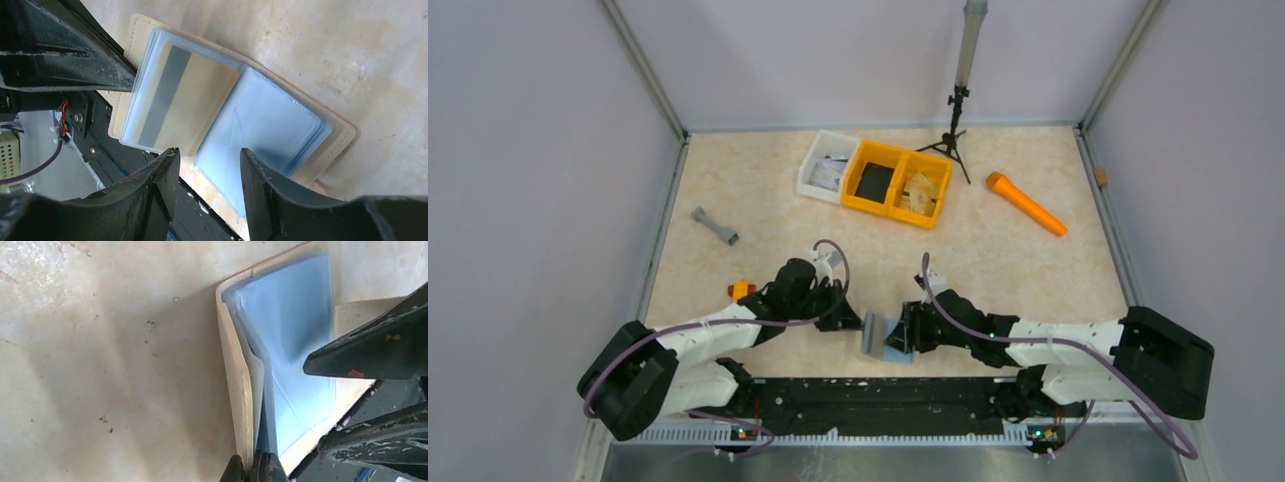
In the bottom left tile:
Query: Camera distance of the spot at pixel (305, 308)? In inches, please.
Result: About 8.7 in.
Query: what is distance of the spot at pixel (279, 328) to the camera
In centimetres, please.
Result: About 21.0 cm.
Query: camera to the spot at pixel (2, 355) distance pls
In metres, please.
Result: About 0.134 m.
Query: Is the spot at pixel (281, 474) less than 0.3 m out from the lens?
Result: Yes.
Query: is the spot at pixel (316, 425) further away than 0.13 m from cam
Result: Yes.
